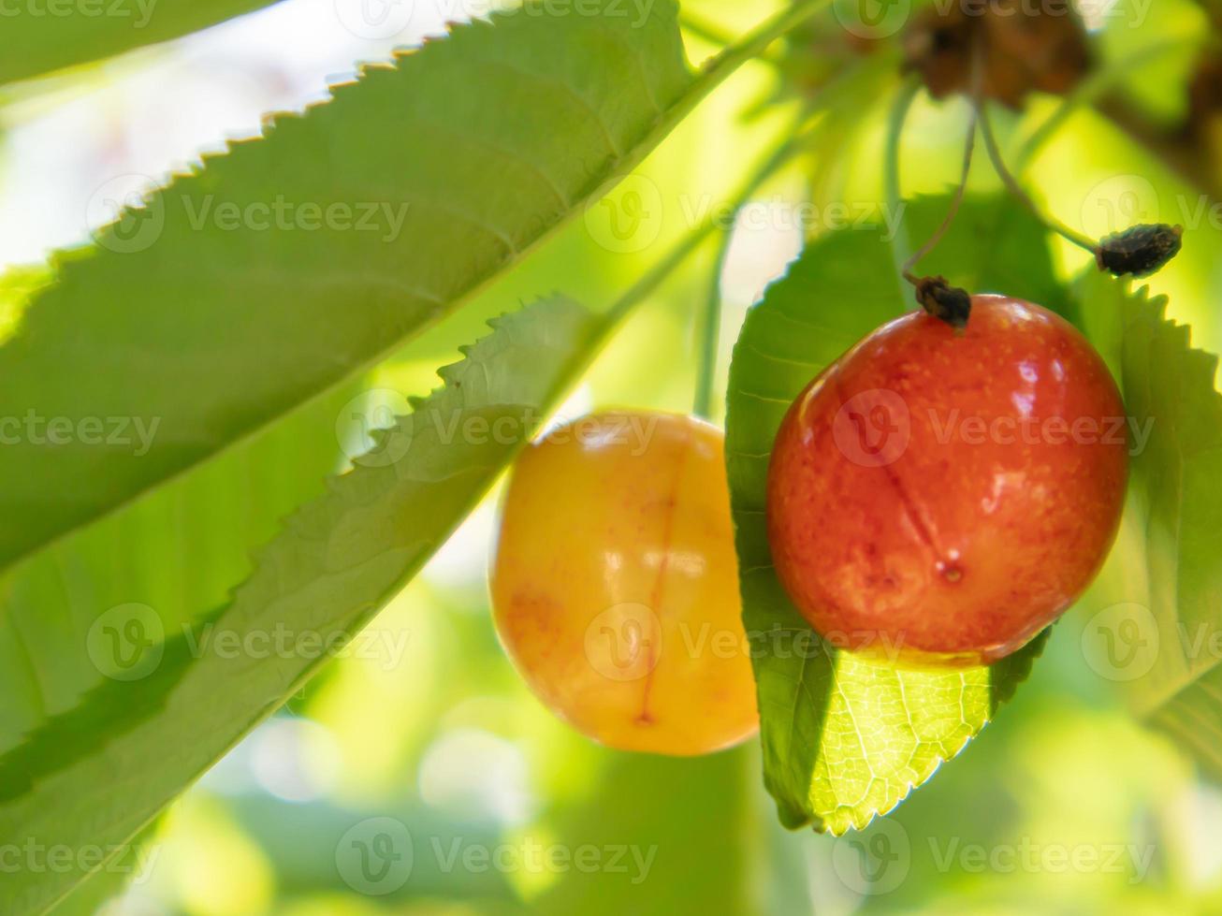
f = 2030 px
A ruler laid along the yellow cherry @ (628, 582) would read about 0.022 metres.
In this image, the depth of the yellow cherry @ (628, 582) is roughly 0.126 metres.
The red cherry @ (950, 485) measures 0.021 metres across.
